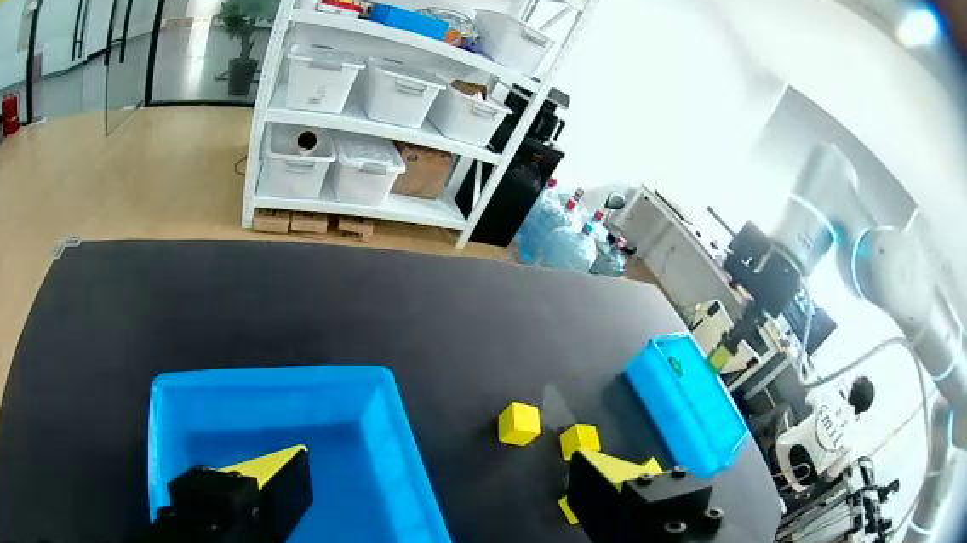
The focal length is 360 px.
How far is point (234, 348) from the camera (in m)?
0.28
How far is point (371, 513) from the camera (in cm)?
24.2
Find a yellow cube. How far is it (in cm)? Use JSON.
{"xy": [518, 424], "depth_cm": 31.9}
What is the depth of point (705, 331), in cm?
155.1
